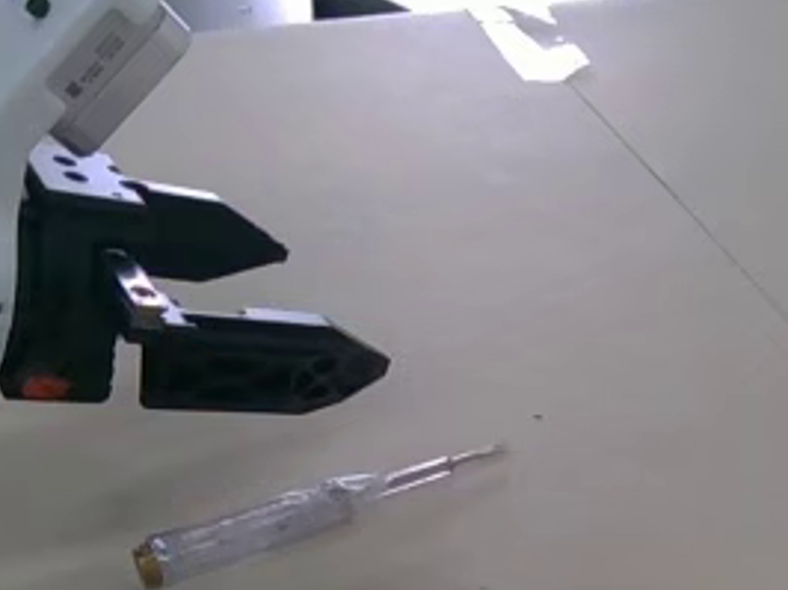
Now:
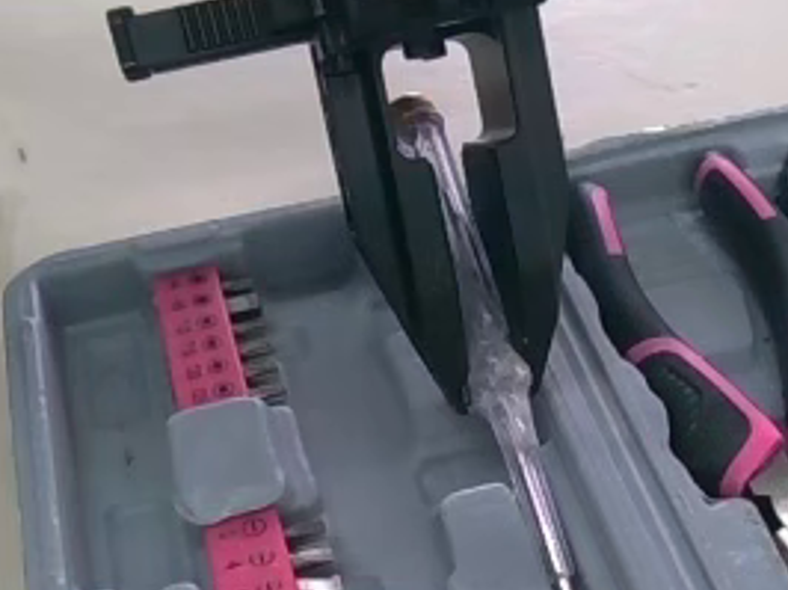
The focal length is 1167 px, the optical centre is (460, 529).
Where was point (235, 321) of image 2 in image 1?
out of view
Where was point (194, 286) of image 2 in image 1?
out of view
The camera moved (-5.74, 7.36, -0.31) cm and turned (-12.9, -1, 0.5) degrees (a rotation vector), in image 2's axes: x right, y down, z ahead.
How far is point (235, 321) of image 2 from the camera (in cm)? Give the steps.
In image 1: out of view, so can't triangulate
Estimated depth: about 27.5 cm
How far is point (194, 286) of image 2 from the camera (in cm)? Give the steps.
In image 1: out of view, so can't triangulate
Estimated depth: about 27.9 cm
